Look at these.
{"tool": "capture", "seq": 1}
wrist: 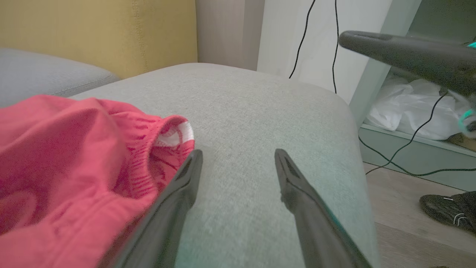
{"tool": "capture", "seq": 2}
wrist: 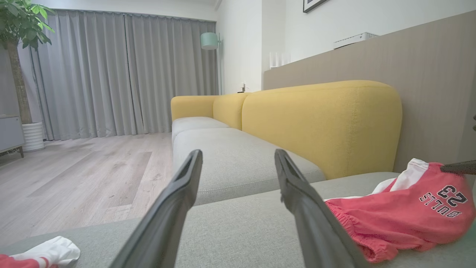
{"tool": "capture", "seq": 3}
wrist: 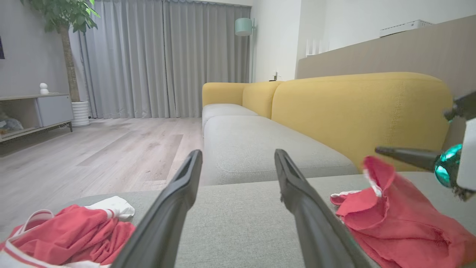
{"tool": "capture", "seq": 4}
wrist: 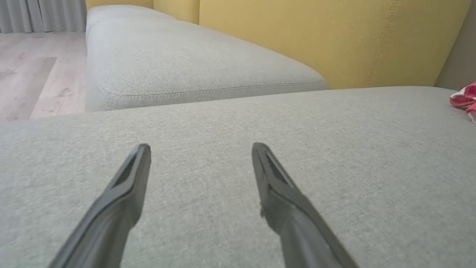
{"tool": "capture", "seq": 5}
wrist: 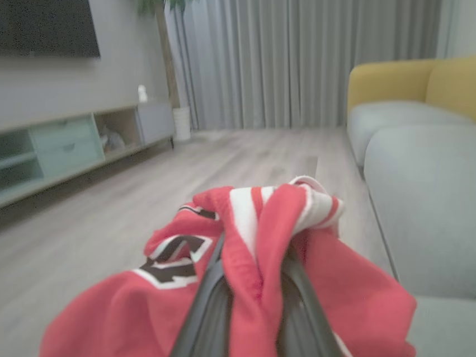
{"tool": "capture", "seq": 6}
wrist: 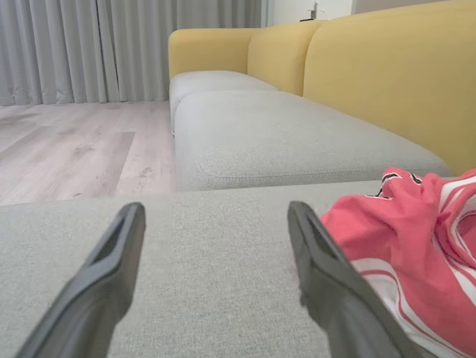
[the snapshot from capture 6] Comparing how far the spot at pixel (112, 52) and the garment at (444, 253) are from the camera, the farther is the spot at pixel (112, 52).
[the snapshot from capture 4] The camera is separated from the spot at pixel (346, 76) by 0.680 m.
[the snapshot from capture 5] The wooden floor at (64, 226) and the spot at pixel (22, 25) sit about 1.276 m from each other.
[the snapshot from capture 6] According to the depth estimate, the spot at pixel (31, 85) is 3.418 m from the camera.
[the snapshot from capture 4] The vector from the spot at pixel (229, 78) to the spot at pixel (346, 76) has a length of 0.327 m.
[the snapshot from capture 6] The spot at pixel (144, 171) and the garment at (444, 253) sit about 1.568 m from each other.
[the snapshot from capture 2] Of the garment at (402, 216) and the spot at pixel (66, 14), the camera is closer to the garment at (402, 216).
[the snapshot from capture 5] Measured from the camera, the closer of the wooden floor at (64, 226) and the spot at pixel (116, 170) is the wooden floor at (64, 226).
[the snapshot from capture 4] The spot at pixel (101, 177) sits 0.160 m from the camera.
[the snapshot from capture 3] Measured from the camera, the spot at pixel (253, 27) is 3.187 m away.
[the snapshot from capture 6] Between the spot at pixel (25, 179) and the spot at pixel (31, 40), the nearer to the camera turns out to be the spot at pixel (25, 179).
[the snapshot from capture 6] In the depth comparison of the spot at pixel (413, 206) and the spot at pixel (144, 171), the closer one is the spot at pixel (413, 206).
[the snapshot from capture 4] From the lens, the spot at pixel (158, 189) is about 0.157 m away.
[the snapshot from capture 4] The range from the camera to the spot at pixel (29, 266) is 0.101 m.
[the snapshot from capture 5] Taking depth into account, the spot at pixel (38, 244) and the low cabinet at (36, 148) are 0.606 m apart.
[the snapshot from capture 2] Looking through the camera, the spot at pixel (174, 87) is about 3.443 m away.
